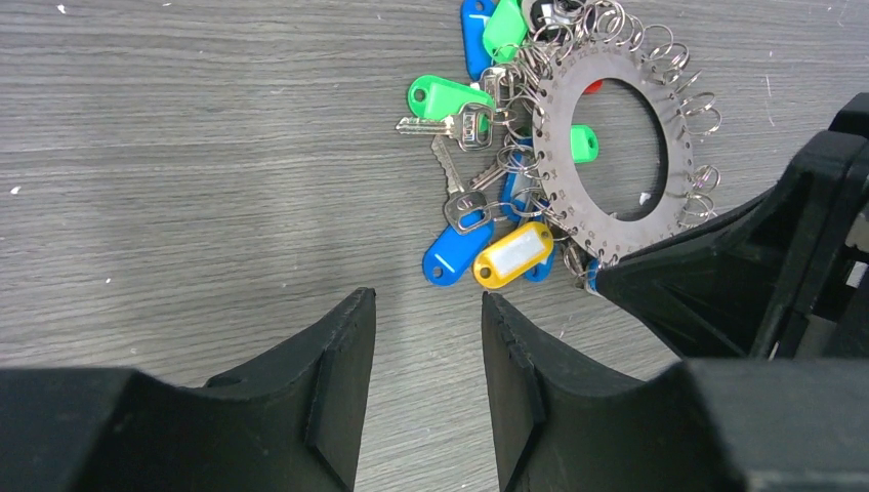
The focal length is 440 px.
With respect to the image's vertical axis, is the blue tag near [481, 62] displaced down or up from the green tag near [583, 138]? Up
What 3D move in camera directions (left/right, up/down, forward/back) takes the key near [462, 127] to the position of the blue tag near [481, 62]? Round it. Right 1 cm, then up 4 cm, then forward 0 cm
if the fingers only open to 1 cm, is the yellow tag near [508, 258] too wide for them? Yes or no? Yes
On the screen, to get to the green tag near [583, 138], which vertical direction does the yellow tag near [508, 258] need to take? Up
